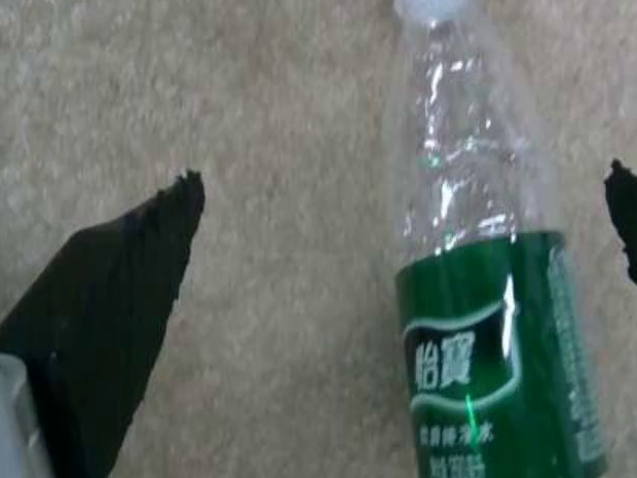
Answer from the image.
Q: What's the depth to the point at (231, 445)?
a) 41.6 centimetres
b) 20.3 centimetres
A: b)
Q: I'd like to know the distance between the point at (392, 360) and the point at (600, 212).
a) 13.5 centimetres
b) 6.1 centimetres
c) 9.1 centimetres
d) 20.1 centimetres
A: c)
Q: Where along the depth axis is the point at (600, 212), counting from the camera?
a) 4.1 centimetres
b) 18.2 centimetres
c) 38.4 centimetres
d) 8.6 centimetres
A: b)
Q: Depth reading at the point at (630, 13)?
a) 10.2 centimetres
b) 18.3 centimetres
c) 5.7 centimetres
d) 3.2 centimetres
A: b)
